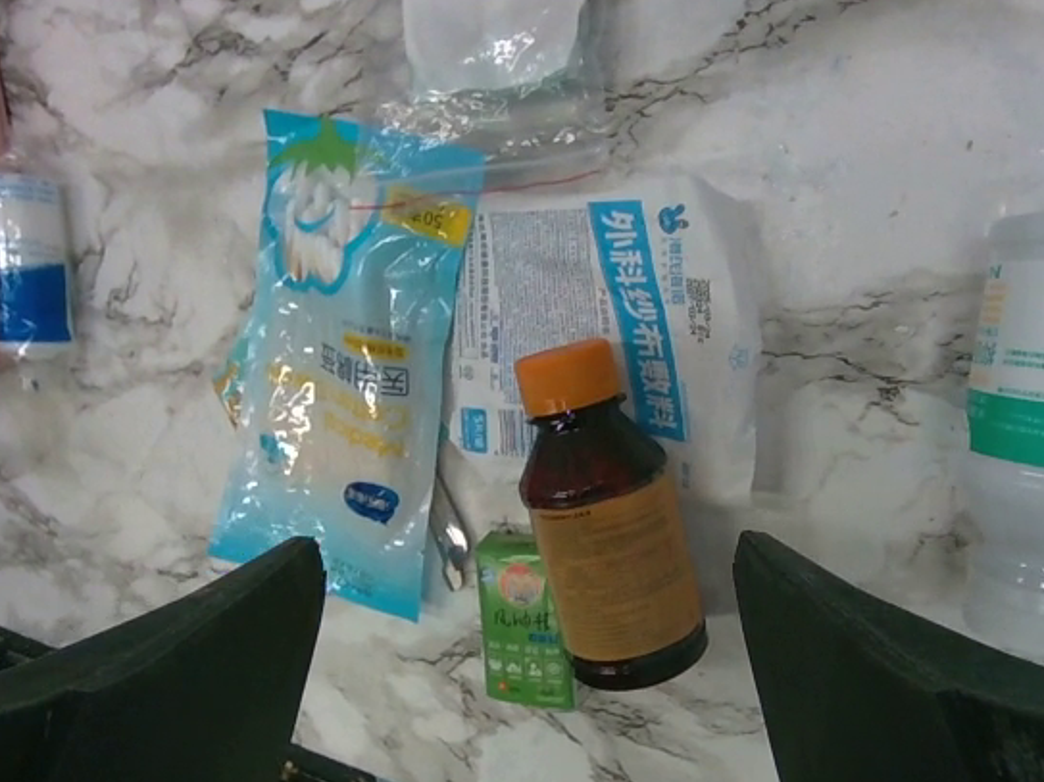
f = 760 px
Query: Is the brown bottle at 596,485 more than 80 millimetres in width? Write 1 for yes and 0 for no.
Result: 0
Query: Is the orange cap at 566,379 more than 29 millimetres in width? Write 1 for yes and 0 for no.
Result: 0
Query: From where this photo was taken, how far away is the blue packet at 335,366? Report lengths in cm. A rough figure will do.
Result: 27 centimetres
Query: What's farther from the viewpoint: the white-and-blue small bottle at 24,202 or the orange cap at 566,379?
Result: The white-and-blue small bottle
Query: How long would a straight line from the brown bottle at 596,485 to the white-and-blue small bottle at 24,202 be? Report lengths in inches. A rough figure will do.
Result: 12 inches
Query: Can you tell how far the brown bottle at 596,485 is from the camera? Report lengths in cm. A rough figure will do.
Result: 21 centimetres
